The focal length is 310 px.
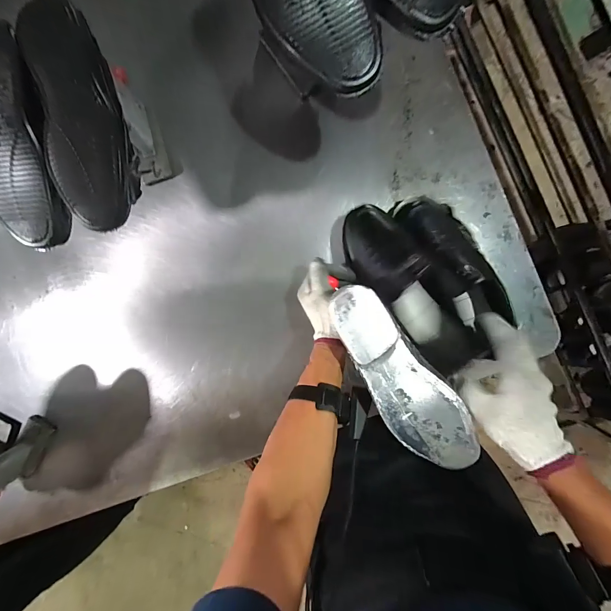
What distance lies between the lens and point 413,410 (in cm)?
37.4

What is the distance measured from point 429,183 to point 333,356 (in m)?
0.33

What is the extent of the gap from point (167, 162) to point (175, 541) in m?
1.73

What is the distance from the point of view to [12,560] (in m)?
0.87

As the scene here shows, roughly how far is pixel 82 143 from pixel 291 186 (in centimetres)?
30.4

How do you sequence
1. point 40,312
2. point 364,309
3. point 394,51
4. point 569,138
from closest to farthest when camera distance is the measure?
point 364,309 → point 394,51 → point 40,312 → point 569,138

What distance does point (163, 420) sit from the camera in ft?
2.00

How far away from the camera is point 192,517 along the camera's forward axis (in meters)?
1.46

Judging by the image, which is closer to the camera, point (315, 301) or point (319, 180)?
point (315, 301)

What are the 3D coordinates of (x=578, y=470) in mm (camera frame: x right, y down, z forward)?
(283, 171, 332)

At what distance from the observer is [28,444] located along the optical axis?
2.037 feet

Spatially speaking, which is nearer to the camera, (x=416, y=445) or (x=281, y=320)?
(x=416, y=445)

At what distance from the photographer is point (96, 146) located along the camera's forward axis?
371mm

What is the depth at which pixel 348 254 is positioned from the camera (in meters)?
0.49

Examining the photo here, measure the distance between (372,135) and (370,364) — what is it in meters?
0.39

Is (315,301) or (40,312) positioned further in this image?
(40,312)

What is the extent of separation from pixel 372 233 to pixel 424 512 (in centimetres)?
41.1

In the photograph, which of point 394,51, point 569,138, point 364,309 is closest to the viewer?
point 364,309

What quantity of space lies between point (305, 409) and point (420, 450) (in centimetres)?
14.7

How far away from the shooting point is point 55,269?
600mm

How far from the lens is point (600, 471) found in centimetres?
126.5

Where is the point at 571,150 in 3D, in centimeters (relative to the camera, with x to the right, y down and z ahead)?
(66.2, -38.7, 79.4)

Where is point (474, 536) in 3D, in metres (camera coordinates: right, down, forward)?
(0.219, 0.300, 0.412)
